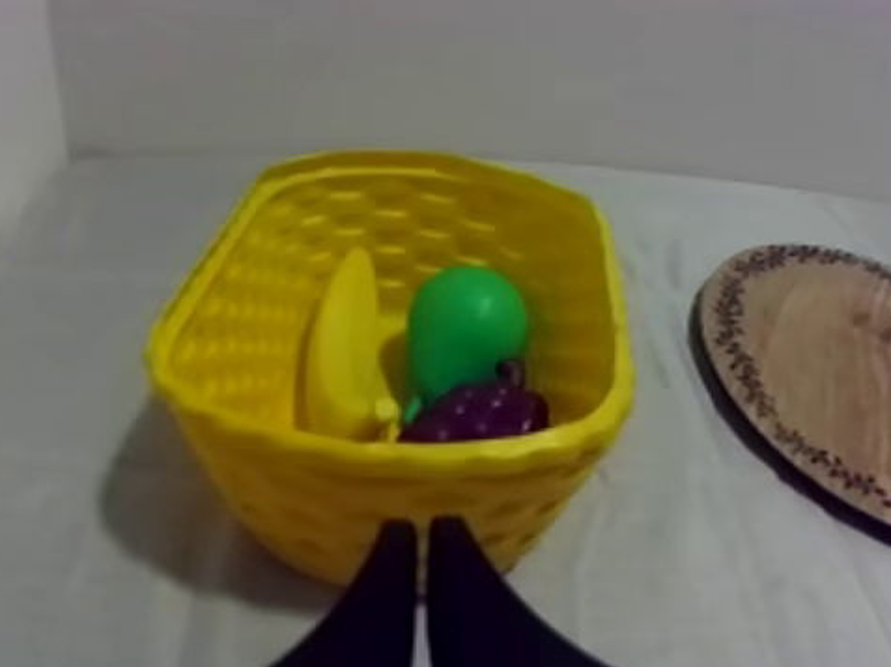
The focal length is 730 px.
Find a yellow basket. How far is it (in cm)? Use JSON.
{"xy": [339, 494], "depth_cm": 23.3}
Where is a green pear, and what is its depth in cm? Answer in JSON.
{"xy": [469, 327], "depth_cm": 36.5}
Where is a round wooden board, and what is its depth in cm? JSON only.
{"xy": [882, 389], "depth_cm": 40.0}
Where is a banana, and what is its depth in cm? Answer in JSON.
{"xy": [344, 350], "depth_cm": 35.5}
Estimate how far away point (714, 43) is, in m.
0.573
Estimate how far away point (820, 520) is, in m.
0.328
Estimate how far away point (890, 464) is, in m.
0.349
